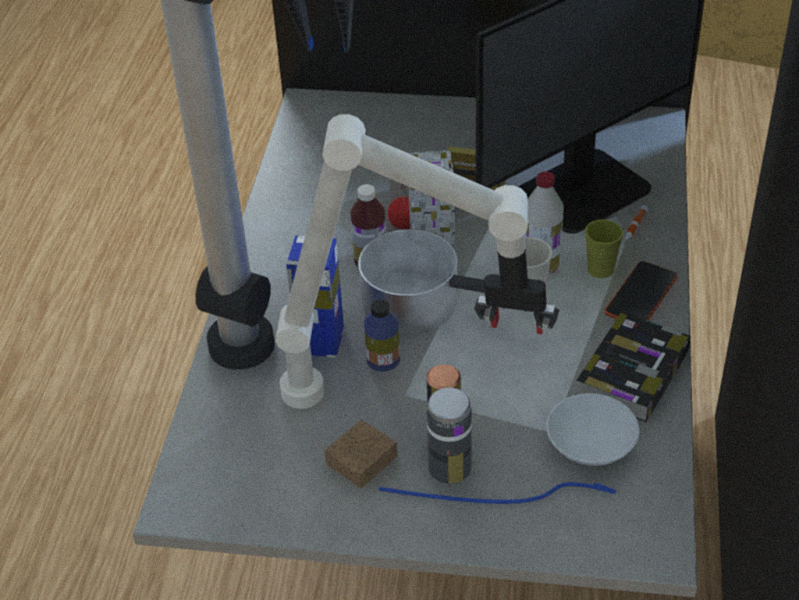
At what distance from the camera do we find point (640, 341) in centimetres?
223.7

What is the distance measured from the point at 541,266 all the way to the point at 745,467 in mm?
802

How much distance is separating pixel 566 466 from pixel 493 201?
46.8cm

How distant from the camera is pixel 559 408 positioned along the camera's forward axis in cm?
214.0

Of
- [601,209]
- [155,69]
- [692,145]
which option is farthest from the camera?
[155,69]

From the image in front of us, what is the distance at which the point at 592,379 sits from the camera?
217.9cm

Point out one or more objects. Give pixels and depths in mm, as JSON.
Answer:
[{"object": "monitor", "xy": [577, 93], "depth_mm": 2396}, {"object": "jar", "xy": [449, 435], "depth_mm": 1995}]

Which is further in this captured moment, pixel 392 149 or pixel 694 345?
pixel 694 345

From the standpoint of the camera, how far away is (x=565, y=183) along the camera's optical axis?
8.432ft

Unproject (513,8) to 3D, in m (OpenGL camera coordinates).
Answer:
(0.224, 0.574, -2.666)

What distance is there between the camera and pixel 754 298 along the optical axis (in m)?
2.822

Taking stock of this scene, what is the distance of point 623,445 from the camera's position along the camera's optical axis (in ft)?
6.906

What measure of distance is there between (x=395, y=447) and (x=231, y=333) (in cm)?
35.3

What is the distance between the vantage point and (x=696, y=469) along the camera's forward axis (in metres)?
3.284

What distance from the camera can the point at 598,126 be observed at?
2.489m

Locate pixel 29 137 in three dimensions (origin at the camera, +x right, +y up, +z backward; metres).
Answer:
(-1.200, 0.525, -4.376)

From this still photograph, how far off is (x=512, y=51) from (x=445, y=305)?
1.436 feet

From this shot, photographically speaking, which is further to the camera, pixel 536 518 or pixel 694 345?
pixel 694 345
